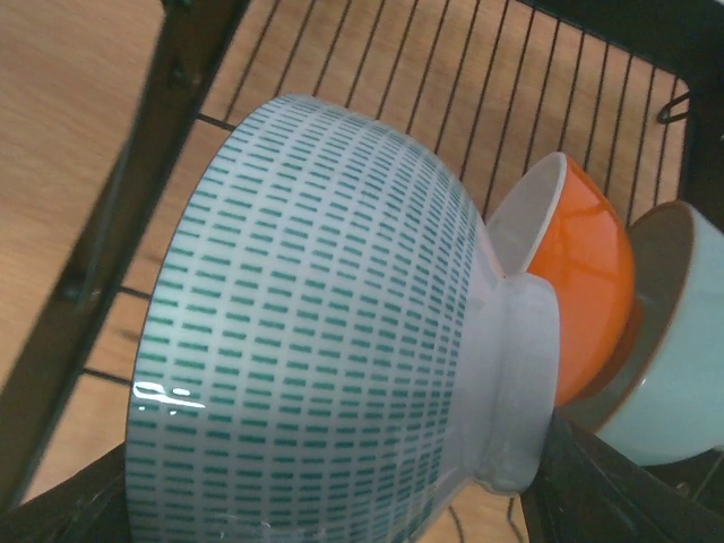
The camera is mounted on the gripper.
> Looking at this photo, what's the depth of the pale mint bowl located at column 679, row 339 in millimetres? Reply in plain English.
Its depth is about 141 mm.
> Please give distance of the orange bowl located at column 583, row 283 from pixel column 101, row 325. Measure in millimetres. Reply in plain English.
Around 189 mm.
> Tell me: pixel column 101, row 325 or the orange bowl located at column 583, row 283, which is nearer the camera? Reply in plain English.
The closer one is the orange bowl located at column 583, row 283.
